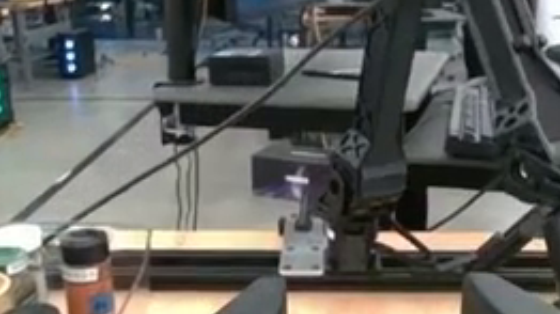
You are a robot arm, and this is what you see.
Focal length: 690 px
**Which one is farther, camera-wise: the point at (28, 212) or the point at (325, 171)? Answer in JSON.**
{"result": "point at (28, 212)"}

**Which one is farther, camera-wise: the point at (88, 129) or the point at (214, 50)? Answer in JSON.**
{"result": "point at (88, 129)"}

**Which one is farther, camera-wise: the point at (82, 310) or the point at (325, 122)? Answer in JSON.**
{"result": "point at (325, 122)"}

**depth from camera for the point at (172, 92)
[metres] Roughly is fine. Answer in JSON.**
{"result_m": 1.20}

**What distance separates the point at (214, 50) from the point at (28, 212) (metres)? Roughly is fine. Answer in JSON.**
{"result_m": 2.35}

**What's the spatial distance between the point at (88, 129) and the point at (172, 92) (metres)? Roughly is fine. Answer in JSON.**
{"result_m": 3.65}

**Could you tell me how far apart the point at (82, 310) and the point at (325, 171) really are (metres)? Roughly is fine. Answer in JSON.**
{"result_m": 0.30}

